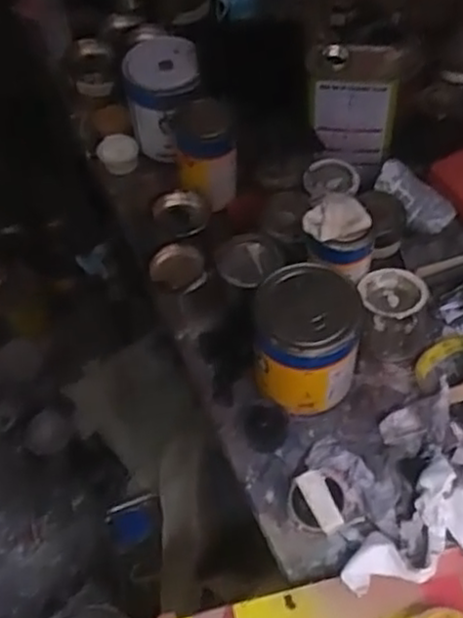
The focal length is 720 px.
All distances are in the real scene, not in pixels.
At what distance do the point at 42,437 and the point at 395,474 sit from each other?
874 mm

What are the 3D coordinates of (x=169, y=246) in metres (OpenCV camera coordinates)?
(-0.066, -0.069, 0.792)

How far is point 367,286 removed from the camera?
2.465ft

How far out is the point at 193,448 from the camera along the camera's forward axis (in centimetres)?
116.2

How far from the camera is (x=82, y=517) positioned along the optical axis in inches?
56.36

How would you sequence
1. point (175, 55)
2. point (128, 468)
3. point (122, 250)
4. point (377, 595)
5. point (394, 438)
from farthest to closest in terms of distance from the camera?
point (122, 250) → point (128, 468) → point (175, 55) → point (394, 438) → point (377, 595)

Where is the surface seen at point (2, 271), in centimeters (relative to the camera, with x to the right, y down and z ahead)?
(-52.3, -8.9, 173.4)

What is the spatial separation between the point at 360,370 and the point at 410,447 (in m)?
0.11

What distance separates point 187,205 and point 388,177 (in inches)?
9.32

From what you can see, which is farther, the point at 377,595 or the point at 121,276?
the point at 121,276

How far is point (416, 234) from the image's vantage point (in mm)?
799

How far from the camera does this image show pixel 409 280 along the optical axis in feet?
2.47

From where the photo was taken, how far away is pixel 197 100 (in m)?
0.86

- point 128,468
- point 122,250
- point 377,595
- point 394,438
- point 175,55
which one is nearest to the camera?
point 377,595

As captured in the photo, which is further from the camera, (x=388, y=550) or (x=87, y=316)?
(x=87, y=316)

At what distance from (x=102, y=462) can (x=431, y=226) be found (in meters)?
0.84

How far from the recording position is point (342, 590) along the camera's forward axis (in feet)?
2.05

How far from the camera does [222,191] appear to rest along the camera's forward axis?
0.87 m

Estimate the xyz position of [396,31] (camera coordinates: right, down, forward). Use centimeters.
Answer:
(20.0, -33.8, 84.5)

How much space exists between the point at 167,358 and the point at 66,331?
38.0cm

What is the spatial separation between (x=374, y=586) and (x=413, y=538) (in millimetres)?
54

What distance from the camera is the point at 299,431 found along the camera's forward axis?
74.8 cm

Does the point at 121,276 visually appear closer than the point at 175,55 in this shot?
No
